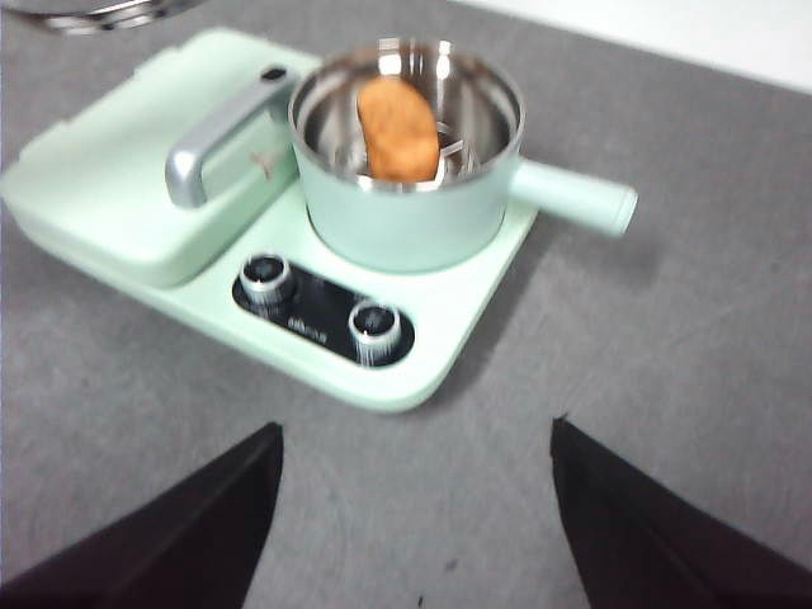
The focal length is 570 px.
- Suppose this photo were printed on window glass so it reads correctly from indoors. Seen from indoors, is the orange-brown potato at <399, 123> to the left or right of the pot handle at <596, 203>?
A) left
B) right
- A) left
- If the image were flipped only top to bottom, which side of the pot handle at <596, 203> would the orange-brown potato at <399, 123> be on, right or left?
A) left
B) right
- A) left
